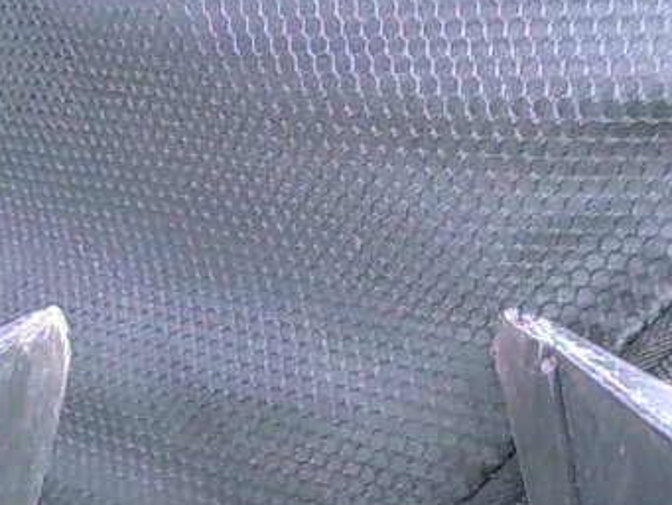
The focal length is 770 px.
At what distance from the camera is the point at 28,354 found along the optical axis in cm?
12.7

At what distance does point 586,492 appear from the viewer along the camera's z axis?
11.6 centimetres

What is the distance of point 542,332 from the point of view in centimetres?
13.7

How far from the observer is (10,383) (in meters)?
0.120

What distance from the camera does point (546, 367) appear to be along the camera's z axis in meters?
0.132

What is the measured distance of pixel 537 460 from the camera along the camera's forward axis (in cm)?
13.7

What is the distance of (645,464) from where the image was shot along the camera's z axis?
0.318 feet

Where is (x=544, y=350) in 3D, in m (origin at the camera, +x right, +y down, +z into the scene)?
(0.035, 0.016, 0.132)

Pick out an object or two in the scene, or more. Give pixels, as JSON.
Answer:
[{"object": "black honeycomb mesh panel", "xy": [296, 68]}]

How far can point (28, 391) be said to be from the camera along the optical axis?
128 mm
